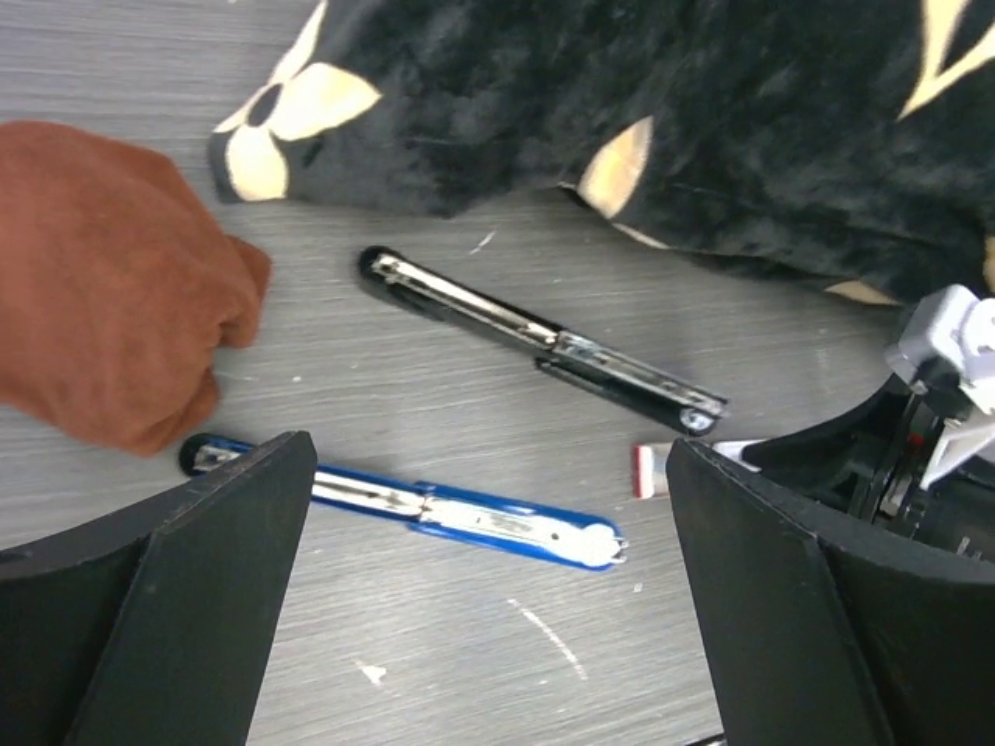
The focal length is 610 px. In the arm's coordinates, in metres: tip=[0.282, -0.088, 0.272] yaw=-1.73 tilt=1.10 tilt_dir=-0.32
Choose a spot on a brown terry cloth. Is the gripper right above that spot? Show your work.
Brown terry cloth: pixel (126, 283)
Where the gripper would land: (372, 472)
Gap right in the picture ≈ -0.126 m
Gap up in the picture ≈ 0.083 m
Picture right, in the arm's axes = (cos(yaw), sin(yaw)) = (cos(-1.73), sin(-1.73)) = (-0.159, -0.987)
Picture up, in the arm's axes = (-sin(yaw), cos(yaw)) = (0.987, -0.159)
Move = gap right · picture right + gap up · picture up = -0.126 · (-0.159, -0.987) + 0.083 · (0.987, -0.159) = (0.102, 0.111) m
New position = tip + move = (0.282, -0.088) + (0.102, 0.111) = (0.384, 0.023) m
Distance to move = √(0.102² + 0.111²) = 0.151 m
Lined up (within 0.02 m)? 0.151 ≥ 0.02, so no
